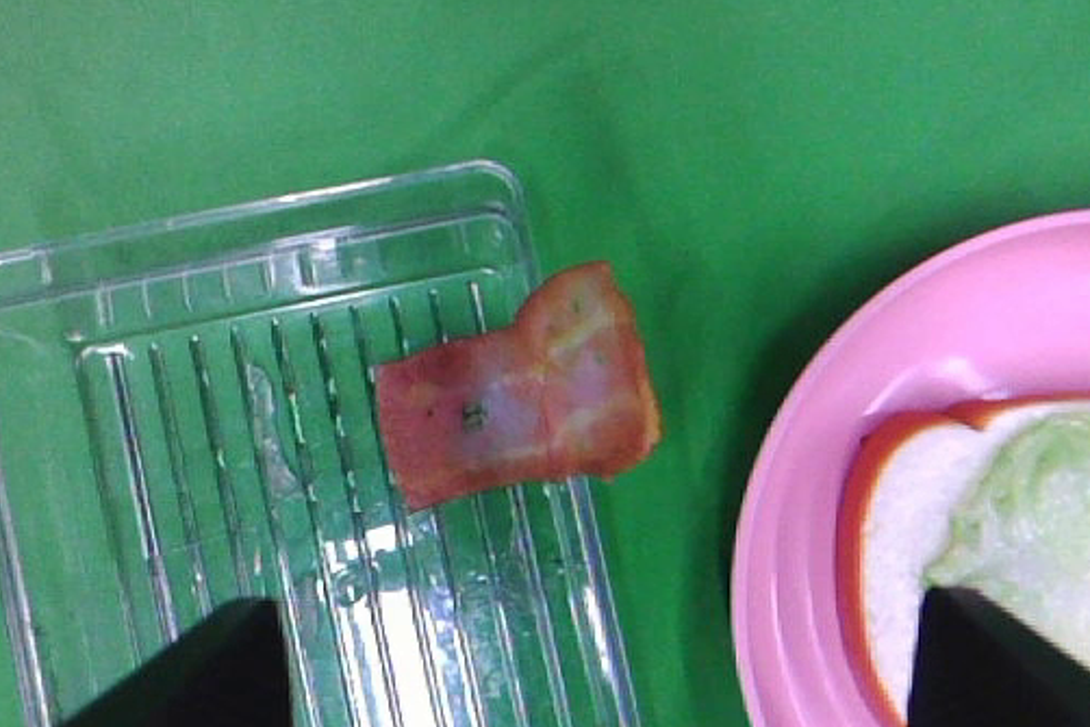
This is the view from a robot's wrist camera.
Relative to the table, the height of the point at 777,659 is 1.8 centimetres.
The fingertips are 18.0 centimetres off the table.
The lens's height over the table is 30.3 centimetres.
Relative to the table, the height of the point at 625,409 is 8.7 centimetres.
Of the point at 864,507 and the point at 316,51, the point at 864,507 is higher.
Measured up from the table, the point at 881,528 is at 2.2 centimetres.
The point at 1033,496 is 2.9 centimetres above the table.
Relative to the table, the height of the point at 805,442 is 1.7 centimetres.
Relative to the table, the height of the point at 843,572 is 1.6 centimetres.
